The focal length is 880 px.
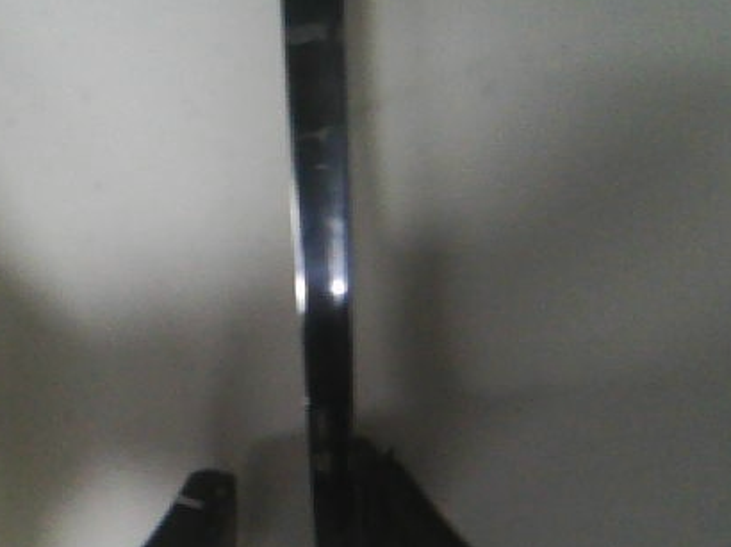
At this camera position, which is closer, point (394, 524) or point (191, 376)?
point (394, 524)

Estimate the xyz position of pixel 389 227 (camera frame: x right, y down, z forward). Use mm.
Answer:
(3, -6, 116)

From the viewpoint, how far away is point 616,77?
0.11 m

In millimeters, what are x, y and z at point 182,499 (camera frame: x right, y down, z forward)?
(-21, 26, 100)

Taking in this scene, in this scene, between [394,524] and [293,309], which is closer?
[394,524]

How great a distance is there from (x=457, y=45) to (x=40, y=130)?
5.4 cm

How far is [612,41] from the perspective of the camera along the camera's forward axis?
4.32 inches

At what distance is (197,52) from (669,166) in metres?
0.06

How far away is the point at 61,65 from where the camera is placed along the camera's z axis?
4.31 inches

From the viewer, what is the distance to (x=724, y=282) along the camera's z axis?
11.7 cm

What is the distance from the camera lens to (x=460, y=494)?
4.95 inches

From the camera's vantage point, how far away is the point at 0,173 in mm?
112

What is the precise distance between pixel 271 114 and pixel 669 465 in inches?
2.81

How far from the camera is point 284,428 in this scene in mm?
123

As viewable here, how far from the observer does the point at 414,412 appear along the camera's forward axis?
123mm

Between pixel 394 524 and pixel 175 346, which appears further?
pixel 175 346

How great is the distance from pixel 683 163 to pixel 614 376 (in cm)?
2.9

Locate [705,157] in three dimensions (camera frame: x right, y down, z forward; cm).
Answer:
(4.1, -1.4, 11.3)

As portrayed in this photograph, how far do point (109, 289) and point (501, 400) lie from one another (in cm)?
5.6

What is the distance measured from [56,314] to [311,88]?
1.83 inches

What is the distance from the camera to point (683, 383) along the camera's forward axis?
0.12 m
